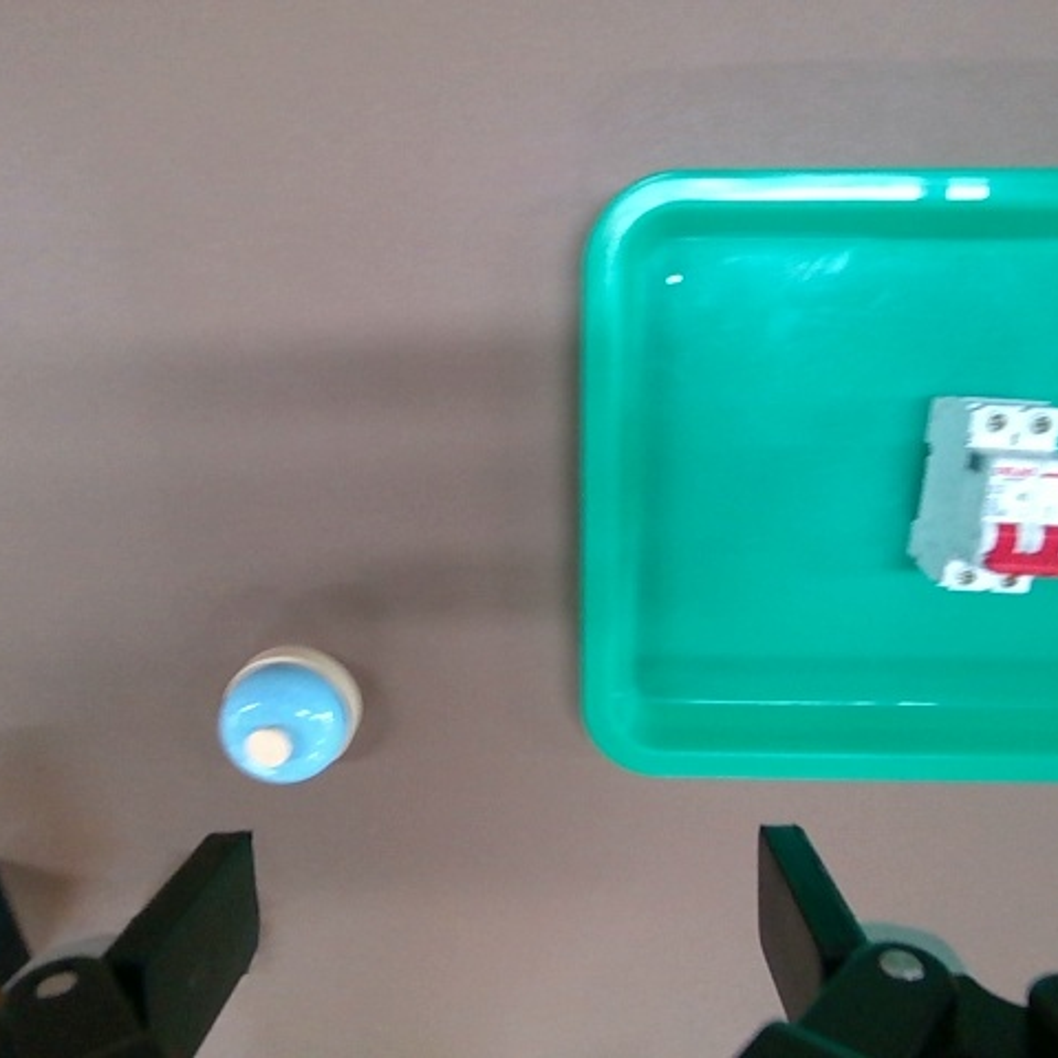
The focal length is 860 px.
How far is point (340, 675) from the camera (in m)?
0.42
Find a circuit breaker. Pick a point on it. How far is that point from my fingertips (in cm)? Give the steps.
Where the fingertips would meet: at (506, 843), depth ~ 16.4 cm
Circuit breaker: at (1001, 497), depth ~ 31.9 cm
Forward = object depth - fingertip depth = 31.9 - 16.4 = 15.5 cm
Right of the fingertips ~ 17.6 cm
Down from the fingertips ~ -7.3 cm
Straight-line distance = sqrt(forward**2 + right**2 + down**2) = sqrt(15.5**2 + 17.6**2 + (-7.3)**2) = 24.6 cm
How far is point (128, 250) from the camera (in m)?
0.37
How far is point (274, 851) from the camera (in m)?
0.45
